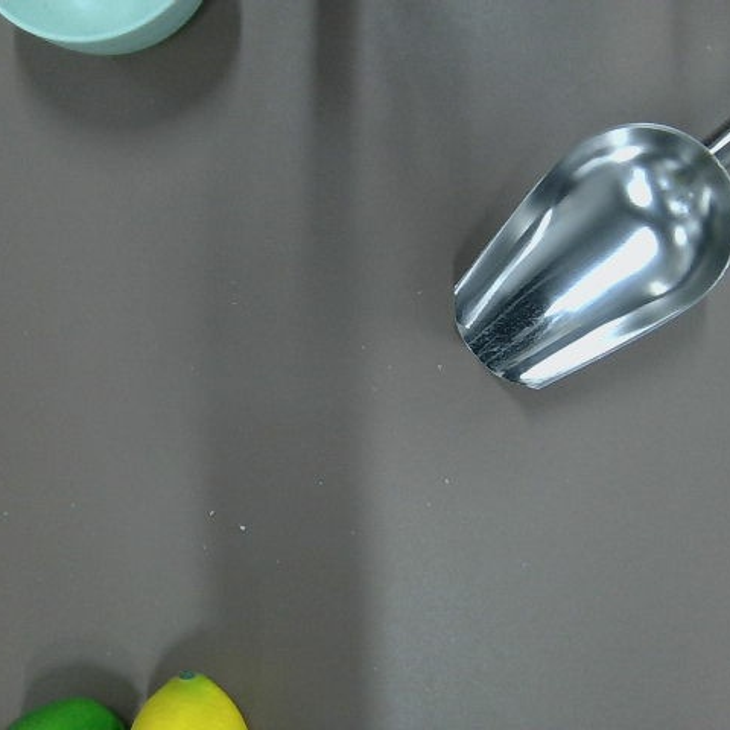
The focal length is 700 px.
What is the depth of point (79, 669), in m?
0.406
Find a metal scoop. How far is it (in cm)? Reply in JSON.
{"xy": [622, 236], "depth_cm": 36.2}
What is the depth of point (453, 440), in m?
0.390
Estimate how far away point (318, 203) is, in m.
0.398
